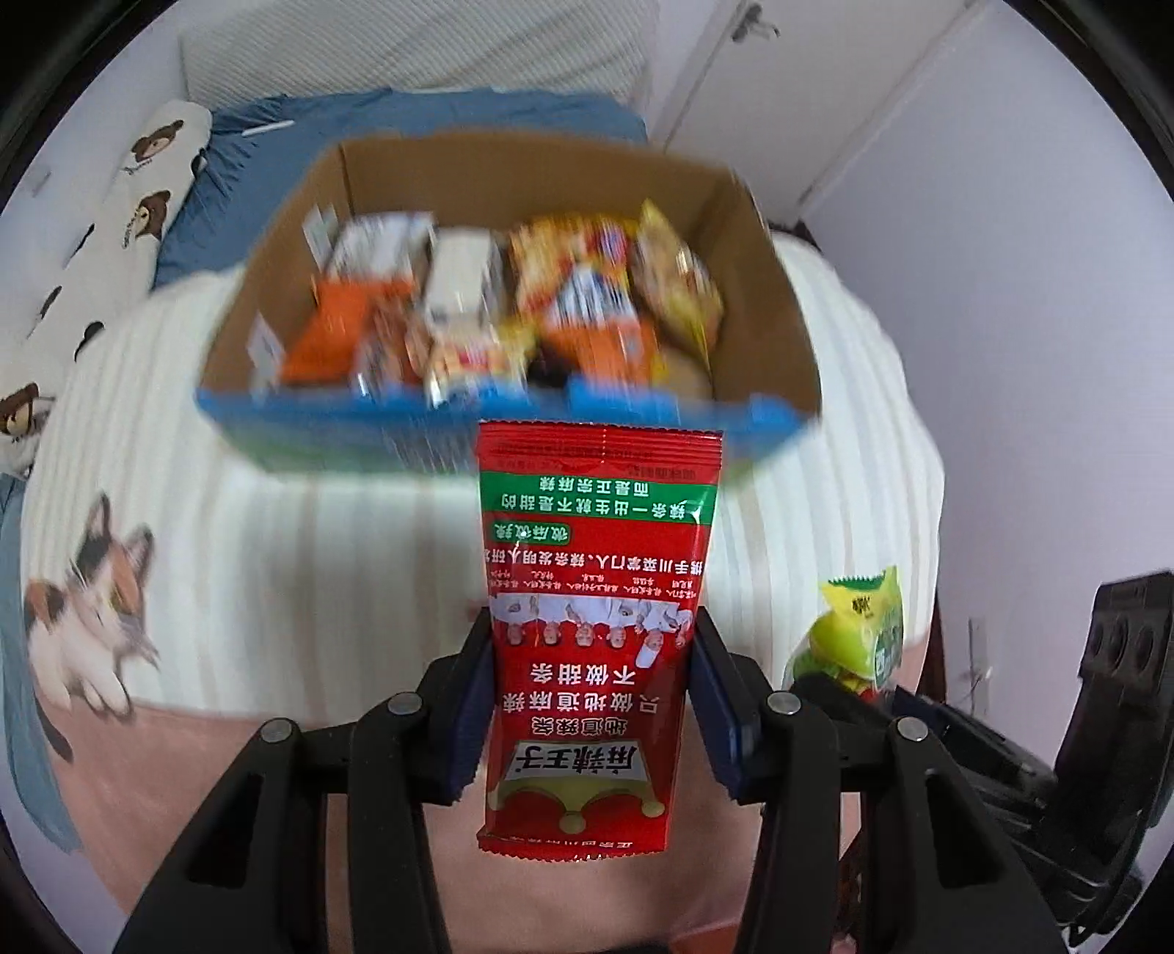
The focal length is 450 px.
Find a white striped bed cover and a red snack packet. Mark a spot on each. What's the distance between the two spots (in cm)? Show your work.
White striped bed cover: pixel (294, 551), depth ≈ 24.3 cm
Red snack packet: pixel (588, 588), depth ≈ 9.9 cm
Difference in the image plane ≈ 18.9 cm
Depth difference = 24.3 - 9.9 = 14.4 cm
Total distance = √(difference in the image plane² + depth difference²) = √(18.9² + 14.4²) = 23.8 cm
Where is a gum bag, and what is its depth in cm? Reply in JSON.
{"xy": [859, 624], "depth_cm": 15.6}
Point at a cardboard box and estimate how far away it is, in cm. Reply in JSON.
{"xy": [778, 294], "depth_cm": 24.8}
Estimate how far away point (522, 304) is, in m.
0.296
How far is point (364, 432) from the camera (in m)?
0.204
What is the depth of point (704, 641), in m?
0.099
